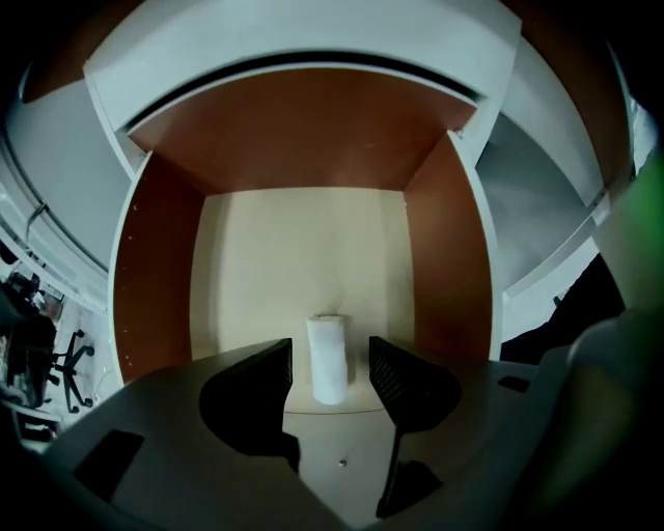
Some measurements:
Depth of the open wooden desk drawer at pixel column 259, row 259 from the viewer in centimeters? 16.1
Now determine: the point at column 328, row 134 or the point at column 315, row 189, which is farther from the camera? point at column 315, row 189
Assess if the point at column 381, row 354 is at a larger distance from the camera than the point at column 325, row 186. no
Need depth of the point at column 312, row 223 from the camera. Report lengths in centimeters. 16.7
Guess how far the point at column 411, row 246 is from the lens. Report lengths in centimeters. 16.2
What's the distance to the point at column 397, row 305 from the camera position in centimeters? 15.4
